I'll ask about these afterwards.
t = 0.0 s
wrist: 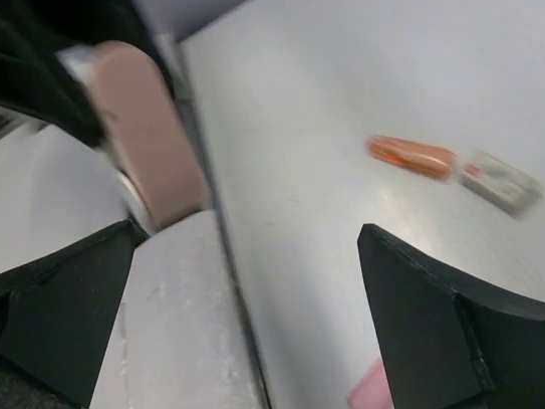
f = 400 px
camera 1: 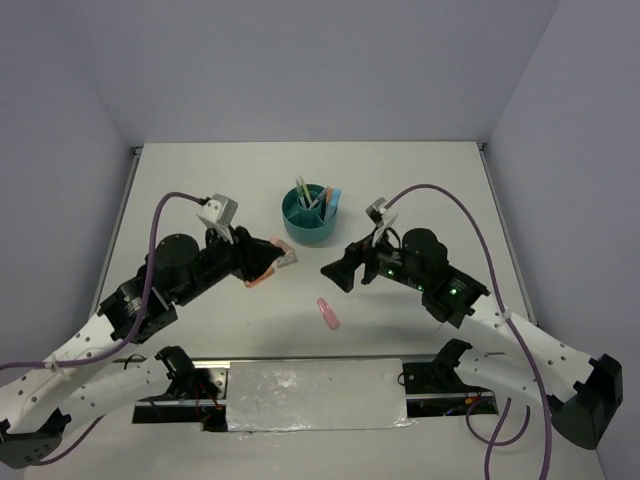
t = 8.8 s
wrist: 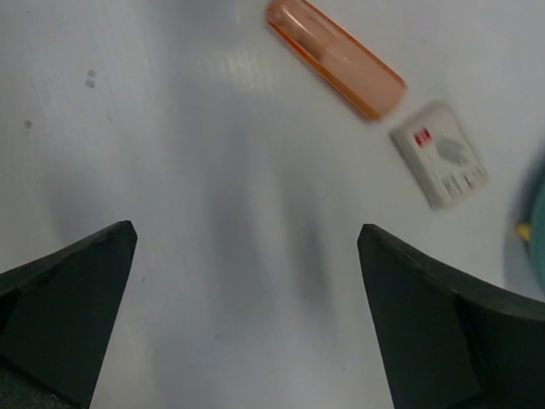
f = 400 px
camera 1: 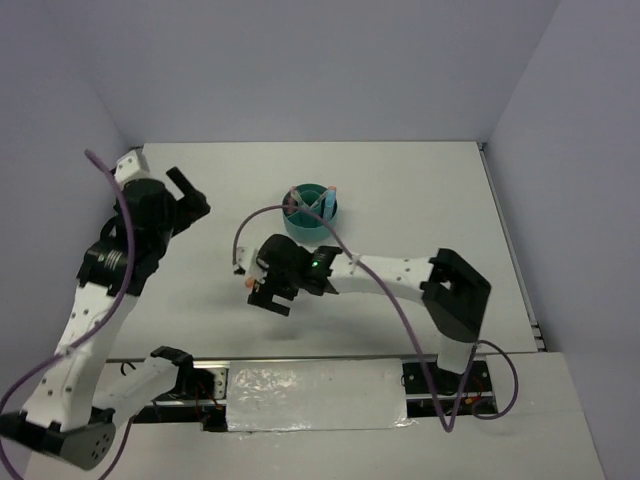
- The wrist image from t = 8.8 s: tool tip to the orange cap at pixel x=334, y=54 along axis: 98 mm.
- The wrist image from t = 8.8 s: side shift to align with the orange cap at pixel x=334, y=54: 44 mm right.
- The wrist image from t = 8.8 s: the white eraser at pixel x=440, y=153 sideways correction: 104 mm right.
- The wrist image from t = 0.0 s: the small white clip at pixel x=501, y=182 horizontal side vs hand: Right.
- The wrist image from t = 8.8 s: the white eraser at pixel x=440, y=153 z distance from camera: 215 mm.
